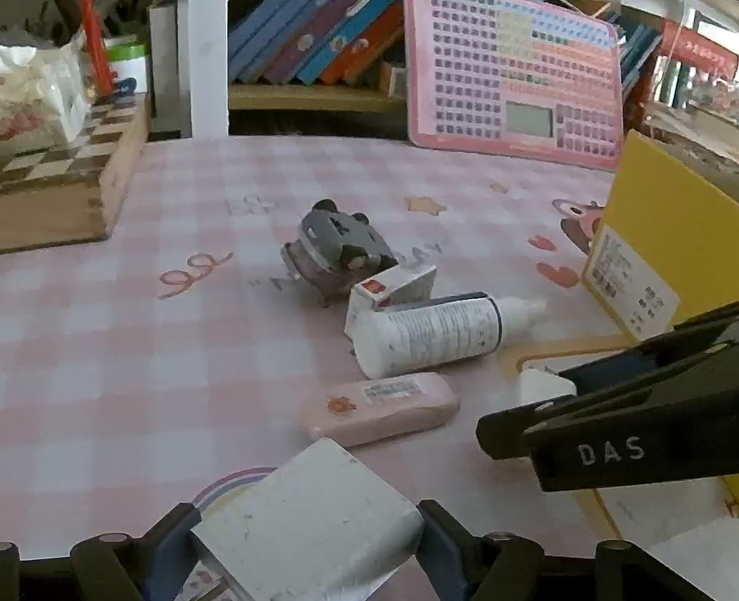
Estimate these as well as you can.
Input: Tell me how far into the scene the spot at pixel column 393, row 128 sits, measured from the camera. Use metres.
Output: 0.641m.
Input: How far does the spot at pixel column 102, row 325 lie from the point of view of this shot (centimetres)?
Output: 26.5cm.
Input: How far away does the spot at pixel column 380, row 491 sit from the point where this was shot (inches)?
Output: 5.2in.
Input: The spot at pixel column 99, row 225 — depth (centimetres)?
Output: 33.2cm.
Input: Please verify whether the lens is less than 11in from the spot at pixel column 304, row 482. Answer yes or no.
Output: Yes.
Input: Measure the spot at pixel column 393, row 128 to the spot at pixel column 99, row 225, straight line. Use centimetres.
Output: 41.0cm.
